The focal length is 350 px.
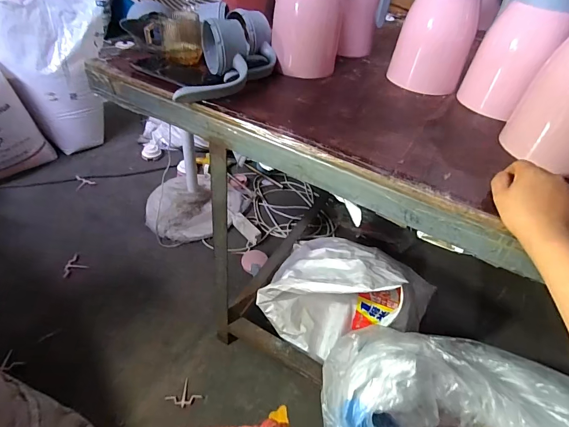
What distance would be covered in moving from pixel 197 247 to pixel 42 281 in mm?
477

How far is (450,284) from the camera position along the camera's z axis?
1248 millimetres

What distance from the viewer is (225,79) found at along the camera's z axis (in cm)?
61.8

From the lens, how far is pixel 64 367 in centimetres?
96.9

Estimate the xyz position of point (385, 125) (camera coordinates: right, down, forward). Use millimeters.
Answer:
(170, -149, 577)

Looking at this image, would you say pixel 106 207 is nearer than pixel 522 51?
No

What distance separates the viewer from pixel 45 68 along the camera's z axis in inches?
56.04

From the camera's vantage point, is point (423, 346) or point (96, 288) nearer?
point (423, 346)

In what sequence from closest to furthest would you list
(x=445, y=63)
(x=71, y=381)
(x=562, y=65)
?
(x=562, y=65) → (x=445, y=63) → (x=71, y=381)

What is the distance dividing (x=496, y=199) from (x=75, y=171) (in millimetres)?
1629

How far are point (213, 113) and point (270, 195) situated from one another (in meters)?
0.971

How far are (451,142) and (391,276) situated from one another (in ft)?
1.313

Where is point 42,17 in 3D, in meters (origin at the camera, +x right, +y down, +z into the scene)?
(-0.979, -0.792, 1.358)

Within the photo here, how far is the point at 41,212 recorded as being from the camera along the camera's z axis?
4.361 feet

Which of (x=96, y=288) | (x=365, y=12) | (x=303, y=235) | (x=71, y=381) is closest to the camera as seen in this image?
(x=365, y=12)

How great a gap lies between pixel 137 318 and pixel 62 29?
4.052 ft

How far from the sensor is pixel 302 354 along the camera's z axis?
932 mm

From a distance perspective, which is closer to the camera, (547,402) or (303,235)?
(547,402)

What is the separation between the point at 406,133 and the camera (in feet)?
1.843

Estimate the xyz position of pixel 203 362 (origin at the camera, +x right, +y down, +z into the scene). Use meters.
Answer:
(-0.221, 0.405, 0.990)

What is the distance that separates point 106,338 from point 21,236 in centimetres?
50.9

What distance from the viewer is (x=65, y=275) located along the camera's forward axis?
3.780 ft

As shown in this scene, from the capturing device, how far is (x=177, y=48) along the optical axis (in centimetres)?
66.5
